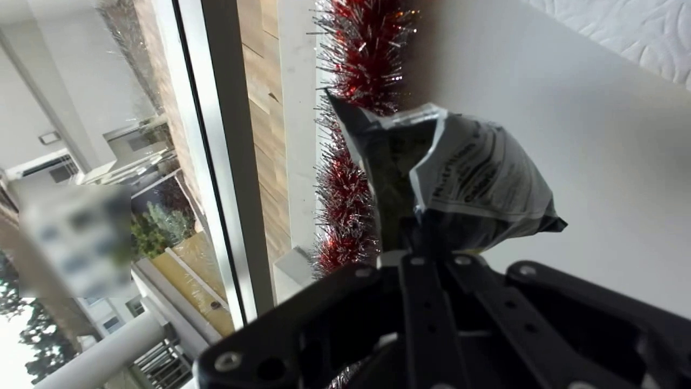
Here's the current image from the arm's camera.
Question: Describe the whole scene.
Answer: The view is tilted, with a black gripper at the bottom and a crumpled packet with printed text in front of it. Behind the packet, a tinsel garland runs along a pale surface, with some wood-look surface beside it. On the left, past a metal-coloured frame, there are pale buildings, greenery and a blurred patch.

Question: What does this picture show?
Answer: A black gripper is holding an opened, crumpled packet near a strip of tinsel, with a window or glass door to the left.

Question: depth of the spot at (413, 339)
Answer: 3.3 in or so.

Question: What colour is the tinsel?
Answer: The tinsel is red and silver.

Question: how much behind the spot at (553, 287) is the point at (480, 178)
Answer: 1.9 in, approximately.

